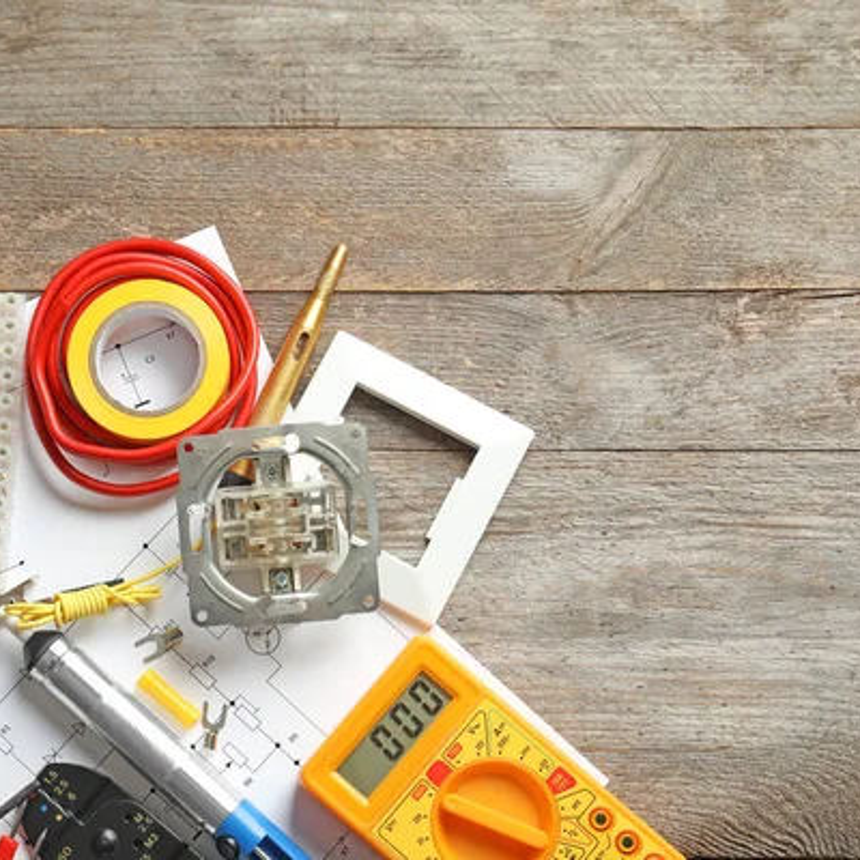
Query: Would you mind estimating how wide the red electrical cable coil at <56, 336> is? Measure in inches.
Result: 3.5 in.
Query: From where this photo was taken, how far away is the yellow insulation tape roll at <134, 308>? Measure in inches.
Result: 30.4 in.
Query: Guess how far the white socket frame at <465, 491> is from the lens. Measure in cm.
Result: 78.1 cm.
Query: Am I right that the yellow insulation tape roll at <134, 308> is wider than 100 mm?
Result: No.
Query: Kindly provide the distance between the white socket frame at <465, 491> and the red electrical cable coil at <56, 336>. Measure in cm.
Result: 16.5 cm.
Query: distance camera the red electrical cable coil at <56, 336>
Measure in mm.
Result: 776 mm.
